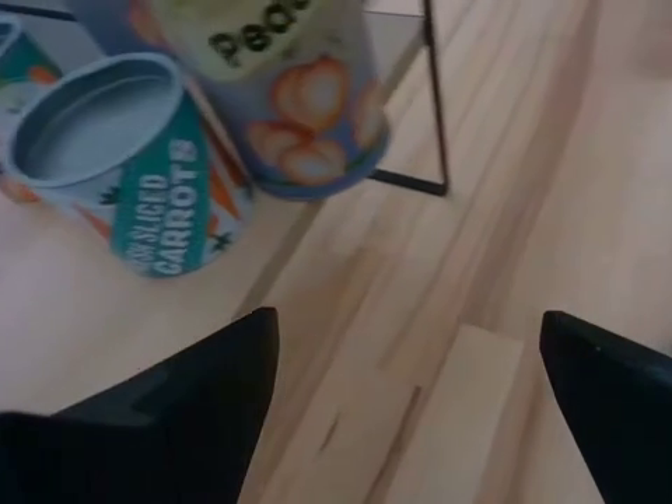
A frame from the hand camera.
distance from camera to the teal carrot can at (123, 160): 0.139 metres.
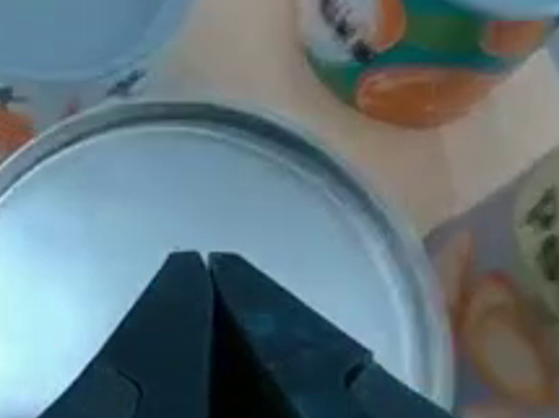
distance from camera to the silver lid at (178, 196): 0.120 metres.
